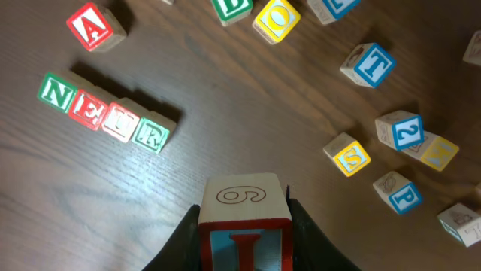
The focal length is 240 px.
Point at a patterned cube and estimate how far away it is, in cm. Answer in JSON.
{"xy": [396, 190], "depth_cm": 26.1}
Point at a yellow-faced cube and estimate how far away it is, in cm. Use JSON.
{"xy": [344, 150], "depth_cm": 24.6}
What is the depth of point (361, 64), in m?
0.221
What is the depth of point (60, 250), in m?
0.307
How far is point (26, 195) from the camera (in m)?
0.283
